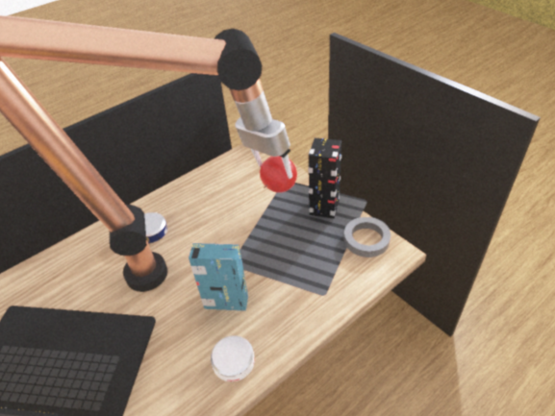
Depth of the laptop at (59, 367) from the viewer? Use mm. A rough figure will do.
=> Looks like 940 millimeters.
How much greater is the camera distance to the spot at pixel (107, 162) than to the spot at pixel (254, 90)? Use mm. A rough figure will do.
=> Depth difference is 559 millimeters.
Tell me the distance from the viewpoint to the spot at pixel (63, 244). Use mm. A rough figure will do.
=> Maybe 1198 millimeters.
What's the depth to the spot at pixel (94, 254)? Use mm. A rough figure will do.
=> Approximately 1168 millimeters.
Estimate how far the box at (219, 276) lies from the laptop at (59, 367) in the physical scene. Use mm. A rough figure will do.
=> They're about 378 millimeters apart.
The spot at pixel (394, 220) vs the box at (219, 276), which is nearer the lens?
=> That's the box at (219, 276).
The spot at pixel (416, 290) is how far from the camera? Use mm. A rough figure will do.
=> It's roughly 1805 millimeters from the lens.
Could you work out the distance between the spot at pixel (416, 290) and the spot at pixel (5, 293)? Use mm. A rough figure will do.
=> 1393 millimeters or so.
